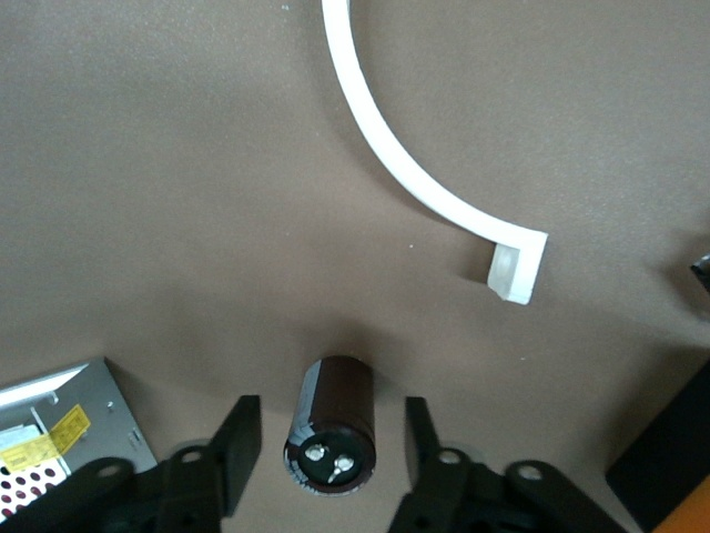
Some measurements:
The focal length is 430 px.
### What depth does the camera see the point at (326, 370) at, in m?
around 0.165 meters

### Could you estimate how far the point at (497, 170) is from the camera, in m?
around 0.155 meters

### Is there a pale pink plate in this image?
nope

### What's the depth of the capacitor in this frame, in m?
around 0.134 meters

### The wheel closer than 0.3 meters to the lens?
I don't see any wheel in this image.

